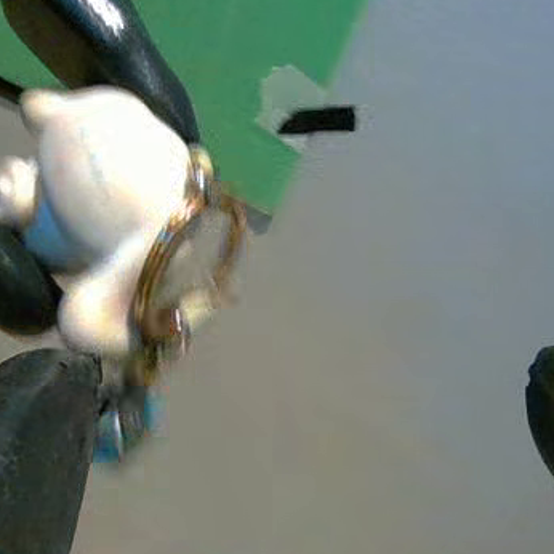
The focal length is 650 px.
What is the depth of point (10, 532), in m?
0.067
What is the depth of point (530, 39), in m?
0.404
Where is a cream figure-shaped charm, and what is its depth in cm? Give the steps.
Position in the image: (117, 205)
Edge pixels: (36, 151), (207, 318)
Size in the image = √((207 - 36)² + (318 - 151)²) = 239 px
Physical size ≈ 4.1 cm
Depth = focal length · physical size / size in the image = 650 · 4.1 / 239 = 11.2 cm
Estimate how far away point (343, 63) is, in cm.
43.5
